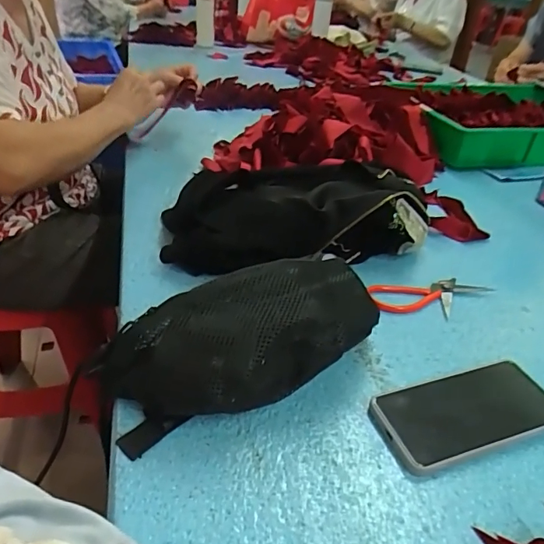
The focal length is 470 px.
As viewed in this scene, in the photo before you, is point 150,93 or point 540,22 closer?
point 150,93

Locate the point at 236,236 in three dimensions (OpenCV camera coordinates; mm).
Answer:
(-42, -42, 555)

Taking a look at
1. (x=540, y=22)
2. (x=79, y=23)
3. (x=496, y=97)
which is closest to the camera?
(x=496, y=97)

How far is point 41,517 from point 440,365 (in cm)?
36.7

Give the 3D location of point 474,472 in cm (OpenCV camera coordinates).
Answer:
(16.1, 16.0, 37.3)

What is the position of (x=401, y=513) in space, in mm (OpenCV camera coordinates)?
(95, 177, 343)

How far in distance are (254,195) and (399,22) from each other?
1722 millimetres

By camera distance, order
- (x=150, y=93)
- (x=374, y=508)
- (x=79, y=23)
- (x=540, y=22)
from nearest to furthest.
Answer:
(x=374, y=508) < (x=150, y=93) < (x=540, y=22) < (x=79, y=23)

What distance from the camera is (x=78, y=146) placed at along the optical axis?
63.9 centimetres

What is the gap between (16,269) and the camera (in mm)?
769

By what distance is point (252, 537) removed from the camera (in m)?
0.324

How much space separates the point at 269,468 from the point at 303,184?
14.16 inches

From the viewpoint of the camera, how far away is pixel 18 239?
0.743 m

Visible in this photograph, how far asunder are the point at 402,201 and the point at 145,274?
0.330 m

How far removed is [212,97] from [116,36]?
46.50 inches

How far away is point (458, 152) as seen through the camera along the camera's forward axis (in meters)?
0.875

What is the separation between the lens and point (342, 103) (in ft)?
2.873

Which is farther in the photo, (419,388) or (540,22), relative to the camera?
(540,22)

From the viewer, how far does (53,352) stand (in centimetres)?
139.4

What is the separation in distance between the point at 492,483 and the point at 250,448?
7.52 inches

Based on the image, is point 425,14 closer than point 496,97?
No

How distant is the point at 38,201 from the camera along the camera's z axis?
787mm

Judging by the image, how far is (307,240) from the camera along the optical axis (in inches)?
21.99
